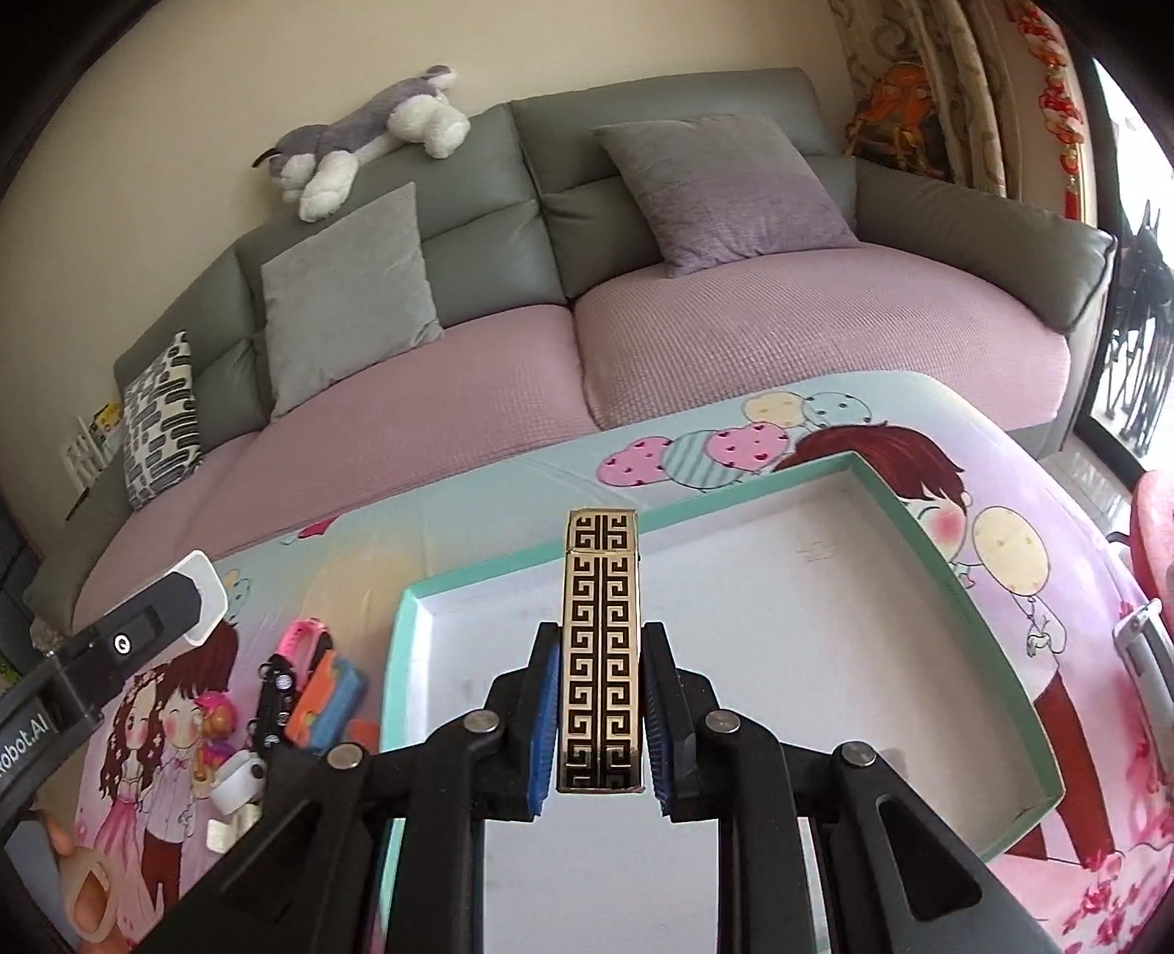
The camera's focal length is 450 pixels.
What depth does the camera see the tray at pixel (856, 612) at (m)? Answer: It's roughly 0.201 m from the lens.
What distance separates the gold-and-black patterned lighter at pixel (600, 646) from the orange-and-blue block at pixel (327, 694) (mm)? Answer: Roughly 225 mm.
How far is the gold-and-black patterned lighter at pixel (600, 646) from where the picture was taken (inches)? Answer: Estimated at 4.3 in.
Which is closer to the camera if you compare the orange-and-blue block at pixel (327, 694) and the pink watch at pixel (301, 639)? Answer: The orange-and-blue block, I think.
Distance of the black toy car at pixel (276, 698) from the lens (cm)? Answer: 22.4 cm.
